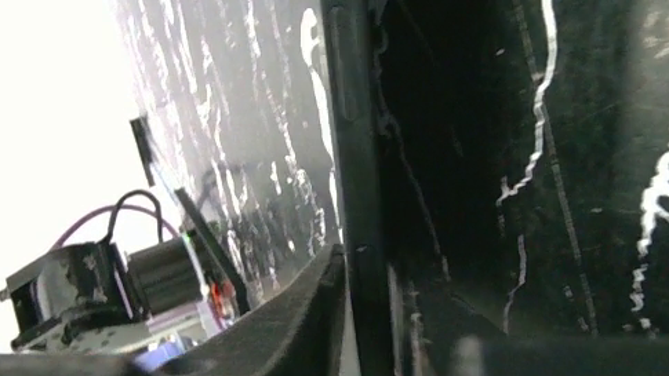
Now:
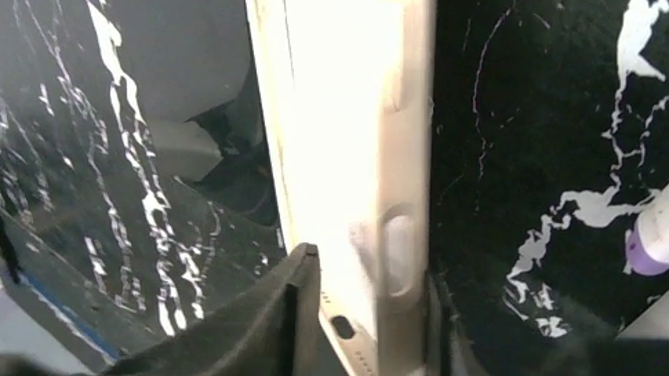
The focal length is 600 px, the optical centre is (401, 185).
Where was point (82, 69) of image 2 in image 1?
[305, 149]
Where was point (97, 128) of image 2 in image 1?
[317, 216]
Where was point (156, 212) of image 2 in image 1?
hidden
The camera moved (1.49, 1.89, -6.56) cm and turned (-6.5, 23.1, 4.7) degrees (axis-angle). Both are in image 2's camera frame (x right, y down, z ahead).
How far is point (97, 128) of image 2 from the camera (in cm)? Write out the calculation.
Same point in image 1: (317, 216)
Lens distortion: small
Corrected for the turn = (317, 216) rotated by (6.5, -23.1, -4.7) degrees = (40, 165)
Parallax in x = 40 - 97 = -57 px
Pixels from centre = 40 - 401 = -361 px
Depth = (focal length * move right - pixels from centre * move ahead) / parallax = (600 * 1.49 - (-361) * (-6.56)) / (-57) = (894 - 2368.16) / (-57) = -1474.16 / (-57) = 25.9 cm
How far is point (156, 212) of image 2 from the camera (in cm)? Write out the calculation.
Same point in image 1: hidden, so can't triangulate
Depth by eye ~ 26.9 cm
